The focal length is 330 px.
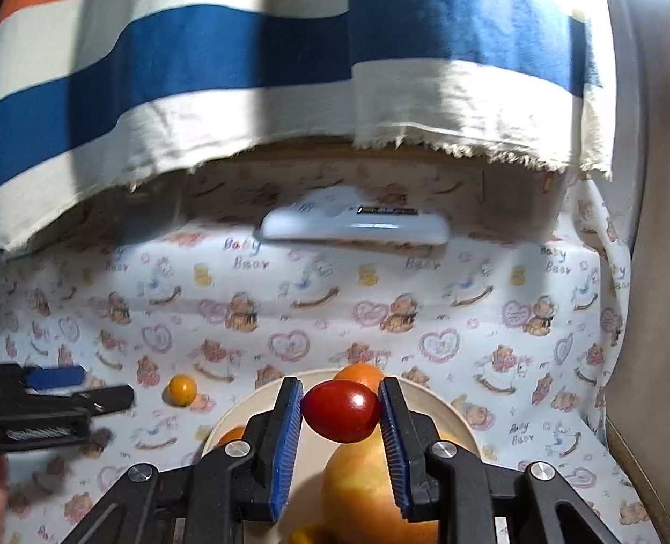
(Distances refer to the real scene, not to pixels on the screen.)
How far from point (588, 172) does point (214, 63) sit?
0.249 m

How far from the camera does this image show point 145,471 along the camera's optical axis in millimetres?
59

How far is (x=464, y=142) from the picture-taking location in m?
0.161

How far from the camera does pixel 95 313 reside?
0.271 meters

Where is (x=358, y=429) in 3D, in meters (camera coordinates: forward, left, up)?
(0.103, -0.008, -0.054)

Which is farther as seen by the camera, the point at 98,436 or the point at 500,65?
the point at 98,436

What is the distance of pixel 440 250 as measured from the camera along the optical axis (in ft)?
0.806

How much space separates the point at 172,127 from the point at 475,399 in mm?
316

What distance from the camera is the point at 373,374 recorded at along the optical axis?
24.0 cm

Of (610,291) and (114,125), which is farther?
(610,291)

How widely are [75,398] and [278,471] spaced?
155 millimetres

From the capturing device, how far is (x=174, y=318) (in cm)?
27.0

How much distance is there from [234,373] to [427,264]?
0.196 metres

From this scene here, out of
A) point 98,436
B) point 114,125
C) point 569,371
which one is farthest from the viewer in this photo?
point 569,371

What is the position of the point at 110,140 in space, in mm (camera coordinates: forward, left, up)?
(185, 161, 99)

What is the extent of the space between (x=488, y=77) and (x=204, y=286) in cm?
25.0

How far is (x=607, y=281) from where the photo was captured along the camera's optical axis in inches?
9.51

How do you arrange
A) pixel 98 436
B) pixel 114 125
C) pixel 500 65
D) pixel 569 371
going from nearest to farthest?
pixel 500 65 < pixel 114 125 < pixel 98 436 < pixel 569 371

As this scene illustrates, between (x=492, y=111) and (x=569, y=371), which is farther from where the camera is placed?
(x=569, y=371)

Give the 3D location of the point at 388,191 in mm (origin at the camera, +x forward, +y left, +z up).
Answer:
(338, -56, 86)

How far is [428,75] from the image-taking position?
15.1 centimetres

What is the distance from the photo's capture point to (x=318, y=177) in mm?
350

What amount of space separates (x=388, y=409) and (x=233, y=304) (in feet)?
0.643
